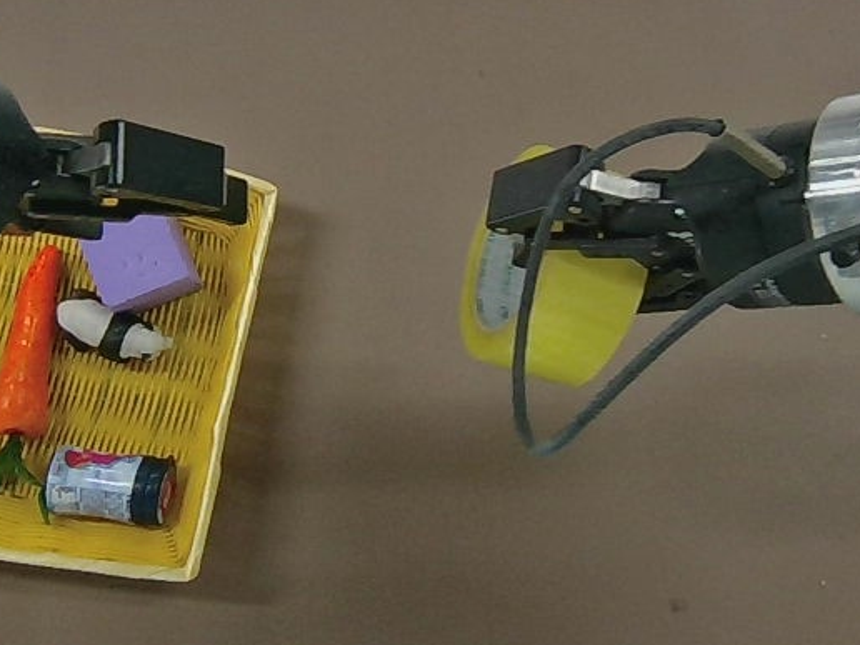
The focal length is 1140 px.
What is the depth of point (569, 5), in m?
0.917
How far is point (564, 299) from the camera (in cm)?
53.2
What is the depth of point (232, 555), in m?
0.851
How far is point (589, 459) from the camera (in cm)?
86.1
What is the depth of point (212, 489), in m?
0.807
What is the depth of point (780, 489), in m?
0.860
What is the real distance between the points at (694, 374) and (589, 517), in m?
0.135
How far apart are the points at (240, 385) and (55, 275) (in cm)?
16.4
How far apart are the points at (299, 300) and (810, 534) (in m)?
0.427
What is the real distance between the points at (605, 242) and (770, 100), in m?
0.453
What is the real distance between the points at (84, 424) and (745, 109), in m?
0.562
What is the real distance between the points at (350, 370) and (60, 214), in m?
0.402
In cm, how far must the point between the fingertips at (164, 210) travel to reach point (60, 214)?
9.0
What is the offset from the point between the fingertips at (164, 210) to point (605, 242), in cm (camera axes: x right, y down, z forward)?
21.3, 1.8, -6.8
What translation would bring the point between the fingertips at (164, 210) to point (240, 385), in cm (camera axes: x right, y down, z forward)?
-1.9, 11.1, 27.0
